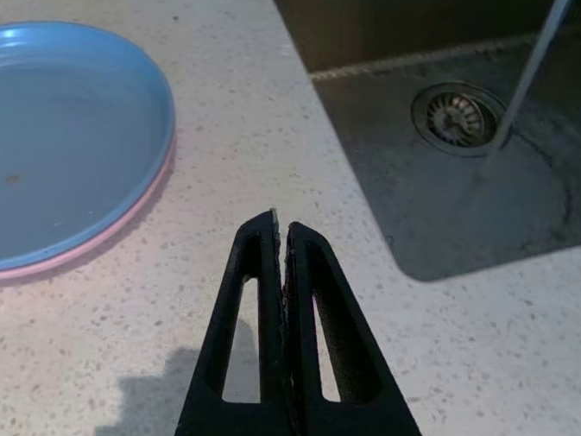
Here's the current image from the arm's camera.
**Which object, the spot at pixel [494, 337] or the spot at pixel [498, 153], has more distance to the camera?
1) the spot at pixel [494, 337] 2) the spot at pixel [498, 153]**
2

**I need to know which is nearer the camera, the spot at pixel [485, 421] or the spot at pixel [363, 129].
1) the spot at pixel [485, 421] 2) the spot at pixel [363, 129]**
1

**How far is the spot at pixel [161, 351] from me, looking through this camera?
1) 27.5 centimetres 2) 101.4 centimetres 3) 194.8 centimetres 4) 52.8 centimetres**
1

